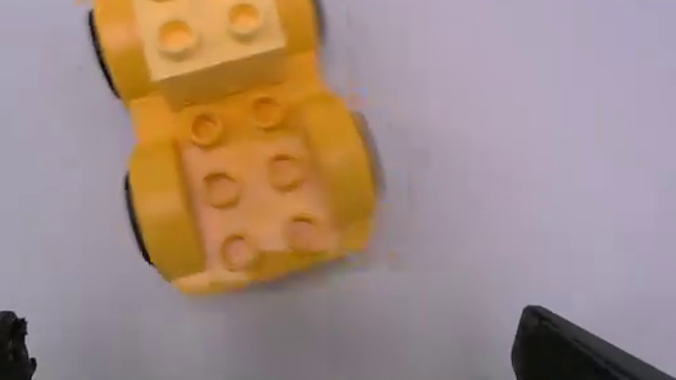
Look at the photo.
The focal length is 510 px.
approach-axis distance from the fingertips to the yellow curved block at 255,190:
1.5 inches
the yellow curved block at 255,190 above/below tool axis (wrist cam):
up 0.4 inches
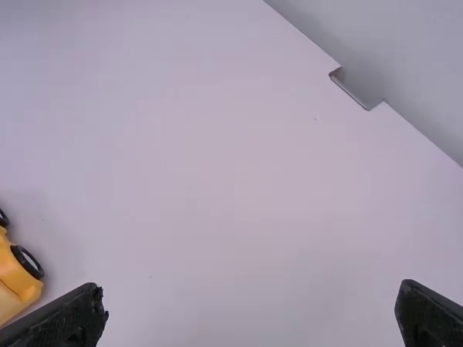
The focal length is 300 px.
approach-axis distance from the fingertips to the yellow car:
2.9 inches
